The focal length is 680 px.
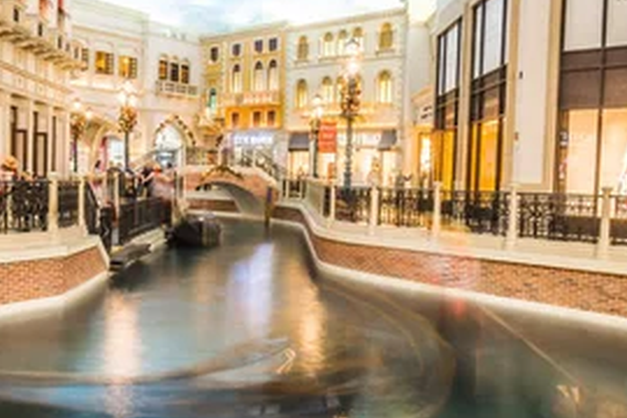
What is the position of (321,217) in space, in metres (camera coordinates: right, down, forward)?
(0.17, 0.26, 21.53)

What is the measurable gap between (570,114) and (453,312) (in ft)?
24.2

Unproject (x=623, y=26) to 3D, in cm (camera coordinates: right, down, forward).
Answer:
(721, -430, 1689)

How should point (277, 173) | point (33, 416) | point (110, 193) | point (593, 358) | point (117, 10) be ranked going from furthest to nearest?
1. point (117, 10)
2. point (277, 173)
3. point (110, 193)
4. point (593, 358)
5. point (33, 416)

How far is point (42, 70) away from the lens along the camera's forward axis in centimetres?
2558

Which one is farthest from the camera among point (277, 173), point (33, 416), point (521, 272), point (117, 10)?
point (117, 10)

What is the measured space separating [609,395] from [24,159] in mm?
21820

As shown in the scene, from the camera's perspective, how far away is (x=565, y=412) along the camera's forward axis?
752 centimetres

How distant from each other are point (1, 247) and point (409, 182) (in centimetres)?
2230

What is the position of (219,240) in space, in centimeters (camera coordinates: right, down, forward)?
(-352, 115, 2463)

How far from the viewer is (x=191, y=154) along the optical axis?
1730 inches

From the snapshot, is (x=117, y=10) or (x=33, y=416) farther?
(x=117, y=10)

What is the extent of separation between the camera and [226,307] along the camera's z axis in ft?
40.6

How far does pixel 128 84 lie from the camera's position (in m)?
22.6

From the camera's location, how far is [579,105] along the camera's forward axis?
684 inches

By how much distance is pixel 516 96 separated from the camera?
1816cm

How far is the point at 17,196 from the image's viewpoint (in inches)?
475

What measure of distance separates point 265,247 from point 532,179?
9.53 metres

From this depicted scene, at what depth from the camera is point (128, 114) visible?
73.1 ft

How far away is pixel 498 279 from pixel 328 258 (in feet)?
18.4

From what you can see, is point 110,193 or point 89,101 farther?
point 89,101

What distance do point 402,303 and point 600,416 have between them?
20.6 ft
